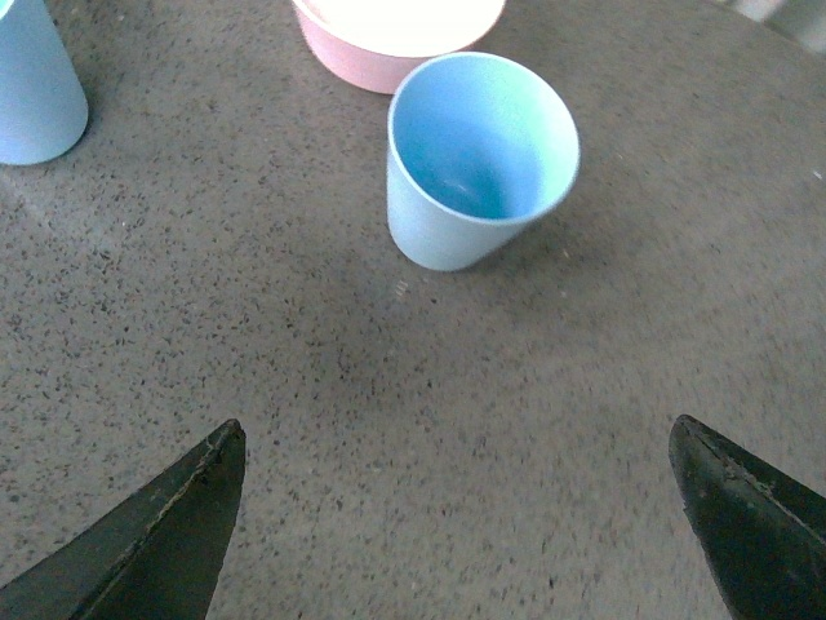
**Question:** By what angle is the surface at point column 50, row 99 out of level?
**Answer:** Approx. 84°.

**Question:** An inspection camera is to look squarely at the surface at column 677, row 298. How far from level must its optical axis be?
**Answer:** Approx. 90°.

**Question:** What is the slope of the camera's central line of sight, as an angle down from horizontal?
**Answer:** Approx. 70°.

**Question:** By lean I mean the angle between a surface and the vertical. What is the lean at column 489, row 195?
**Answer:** Approx. 6°.

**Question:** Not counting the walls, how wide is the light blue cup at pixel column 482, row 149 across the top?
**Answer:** Approx. 2.8 inches.

